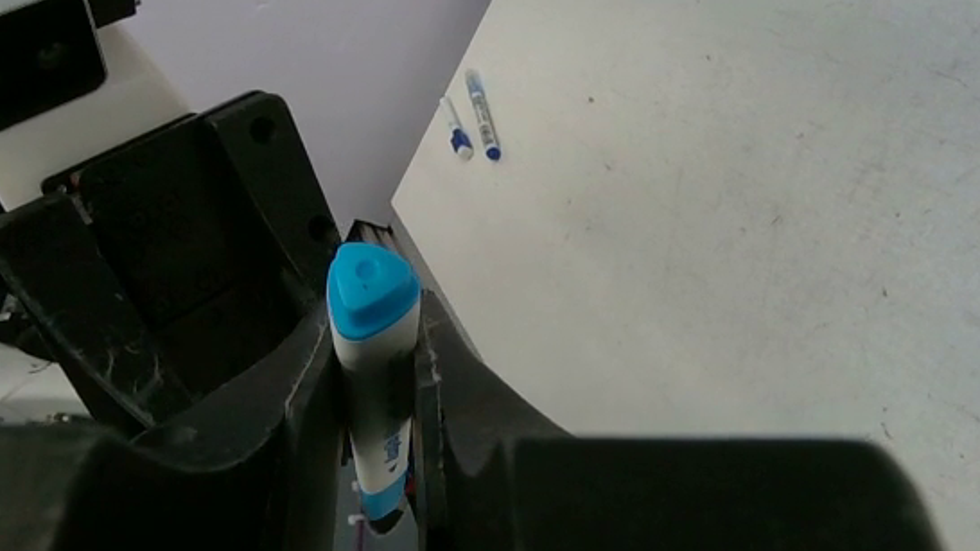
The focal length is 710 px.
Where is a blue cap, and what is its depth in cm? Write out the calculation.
Location: (374, 289)
Endpoints: (327, 291), (419, 291)
Span in the image = 419 - 327 = 92 px
True span ≈ 1.4 cm
Depth = focal length * true span / span in the image = 710 * 1.4 / 92 = 10.8 cm
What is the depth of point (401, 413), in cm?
12.8
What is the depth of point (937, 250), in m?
0.282
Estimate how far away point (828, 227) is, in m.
0.327
